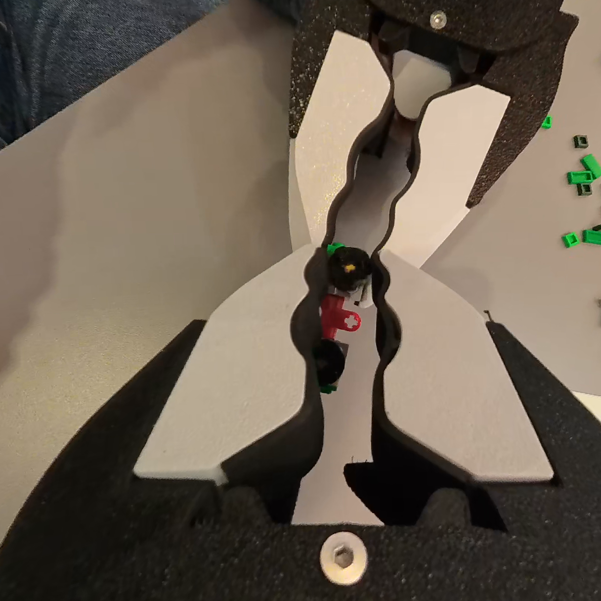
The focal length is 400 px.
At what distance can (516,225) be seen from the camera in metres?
0.230

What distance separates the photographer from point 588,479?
59 millimetres

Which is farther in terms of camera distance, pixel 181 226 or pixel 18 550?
pixel 181 226

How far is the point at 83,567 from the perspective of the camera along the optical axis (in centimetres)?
5.7

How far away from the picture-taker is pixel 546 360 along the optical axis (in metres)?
0.221

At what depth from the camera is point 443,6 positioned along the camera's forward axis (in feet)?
0.413

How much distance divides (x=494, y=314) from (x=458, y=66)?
5.56 inches

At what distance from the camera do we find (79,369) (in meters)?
0.209

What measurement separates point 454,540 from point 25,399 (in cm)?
21.5

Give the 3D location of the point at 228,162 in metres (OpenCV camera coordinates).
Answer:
(-0.038, -0.077, 0.225)

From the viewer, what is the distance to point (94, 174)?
22.0 cm

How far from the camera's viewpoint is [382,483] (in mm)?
208

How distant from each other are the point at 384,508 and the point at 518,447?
0.543 feet

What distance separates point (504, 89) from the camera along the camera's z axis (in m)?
0.129

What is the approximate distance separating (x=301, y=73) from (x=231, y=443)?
0.427ft

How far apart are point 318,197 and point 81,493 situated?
0.373 ft

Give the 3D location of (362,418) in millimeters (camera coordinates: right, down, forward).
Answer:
(35, 63, 213)

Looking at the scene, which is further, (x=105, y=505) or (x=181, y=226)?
(x=181, y=226)

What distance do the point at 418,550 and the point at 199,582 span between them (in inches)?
1.05

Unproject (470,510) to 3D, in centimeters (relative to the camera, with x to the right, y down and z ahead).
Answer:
(2.7, 3.3, 6.1)
